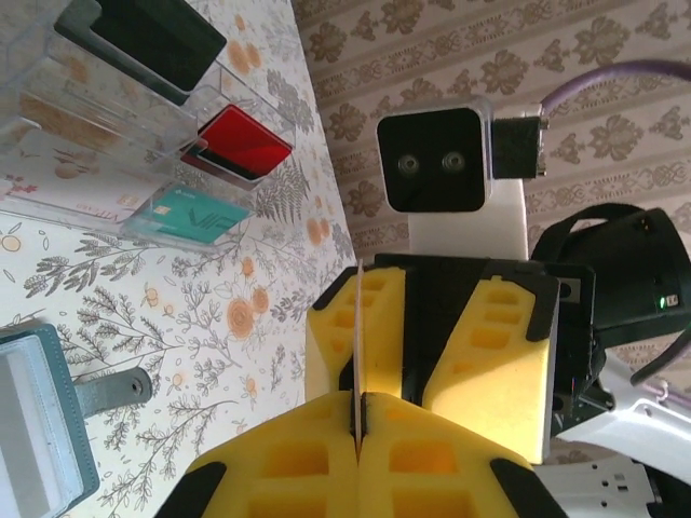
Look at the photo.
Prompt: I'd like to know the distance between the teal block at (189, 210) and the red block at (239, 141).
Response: 6.5 centimeters

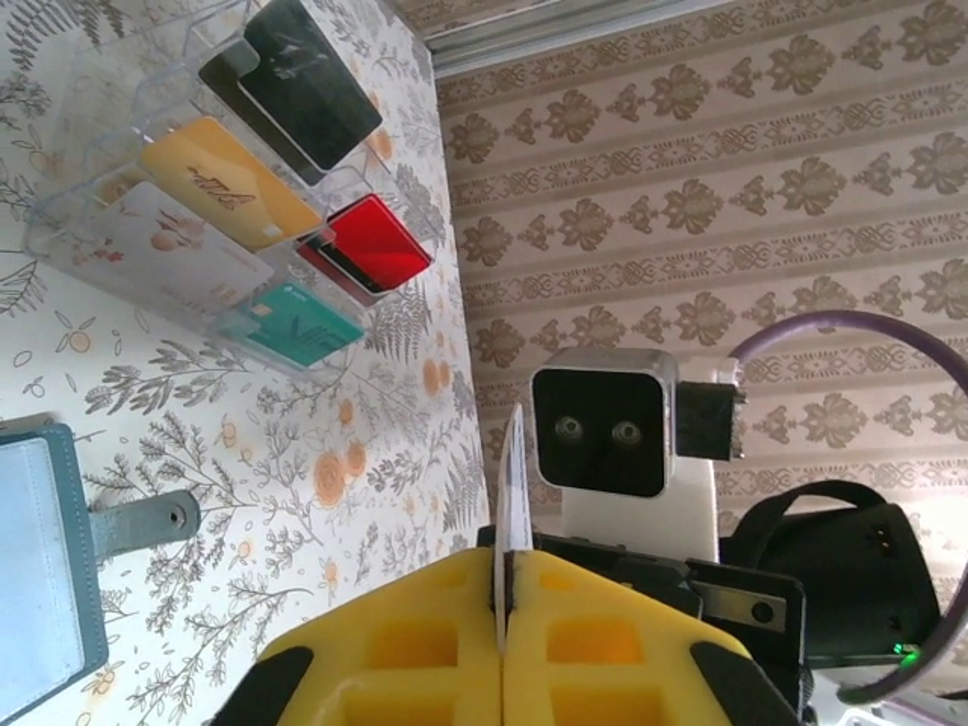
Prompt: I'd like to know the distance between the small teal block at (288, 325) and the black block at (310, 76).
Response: 14.2 centimeters

